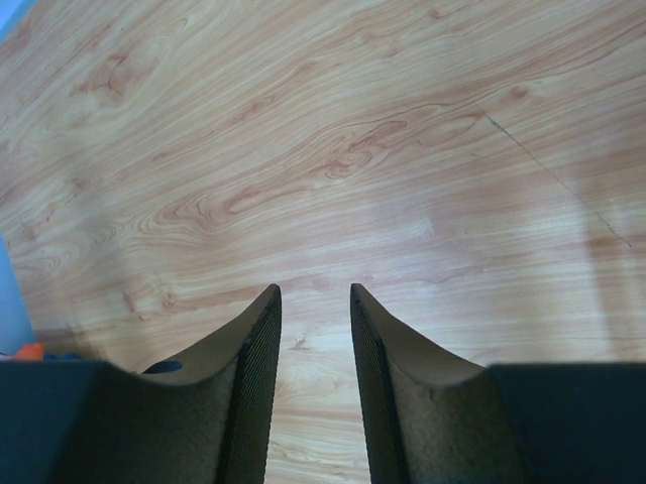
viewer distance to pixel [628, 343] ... 10.1 in
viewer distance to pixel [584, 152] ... 9.8 in
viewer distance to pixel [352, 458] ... 15.5 in
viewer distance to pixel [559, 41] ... 9.6 in
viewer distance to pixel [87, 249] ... 22.4 in
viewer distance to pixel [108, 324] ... 22.7 in
